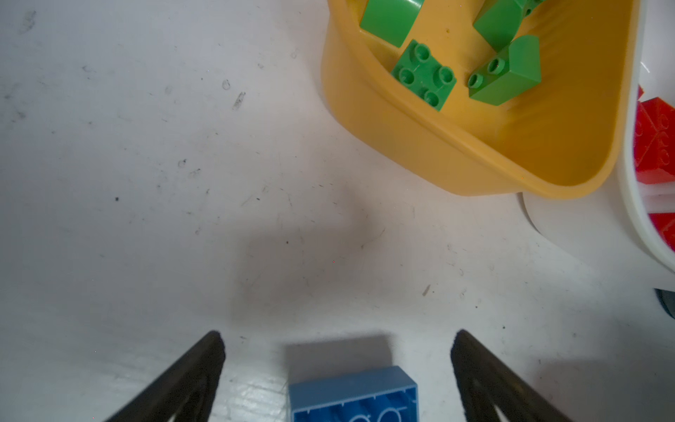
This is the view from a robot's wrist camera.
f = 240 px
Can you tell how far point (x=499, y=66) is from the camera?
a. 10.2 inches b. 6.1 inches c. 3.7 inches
b
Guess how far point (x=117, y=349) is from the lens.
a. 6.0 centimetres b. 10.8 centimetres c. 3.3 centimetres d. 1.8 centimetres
b
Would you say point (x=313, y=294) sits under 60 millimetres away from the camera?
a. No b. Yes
a
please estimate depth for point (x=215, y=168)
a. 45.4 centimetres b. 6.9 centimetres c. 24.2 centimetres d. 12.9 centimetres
d
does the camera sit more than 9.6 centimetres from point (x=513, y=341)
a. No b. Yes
b
